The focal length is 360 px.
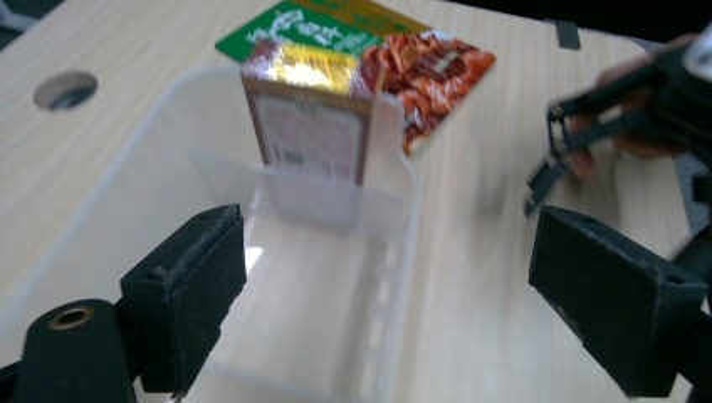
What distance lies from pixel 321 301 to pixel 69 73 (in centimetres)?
30.8

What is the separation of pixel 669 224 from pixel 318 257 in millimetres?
269

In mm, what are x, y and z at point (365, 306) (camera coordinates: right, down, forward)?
(7, 67, 230)

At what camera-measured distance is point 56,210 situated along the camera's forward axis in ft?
0.82

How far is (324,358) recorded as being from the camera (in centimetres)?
21.3

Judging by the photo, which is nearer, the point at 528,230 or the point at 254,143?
the point at 254,143

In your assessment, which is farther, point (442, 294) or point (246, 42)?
point (246, 42)

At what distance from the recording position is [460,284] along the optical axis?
0.794ft

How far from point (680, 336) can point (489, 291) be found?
0.605ft

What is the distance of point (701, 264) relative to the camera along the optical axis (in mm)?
188

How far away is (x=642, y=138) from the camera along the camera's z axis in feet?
0.79

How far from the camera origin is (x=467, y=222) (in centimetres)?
26.7

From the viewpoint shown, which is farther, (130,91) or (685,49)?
(130,91)

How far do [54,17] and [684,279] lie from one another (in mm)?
501

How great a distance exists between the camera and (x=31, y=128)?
0.939 ft

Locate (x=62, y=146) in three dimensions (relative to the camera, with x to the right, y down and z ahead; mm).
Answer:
(-226, -42, 279)

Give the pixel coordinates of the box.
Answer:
[311, 126]

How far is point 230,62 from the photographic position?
1.110ft
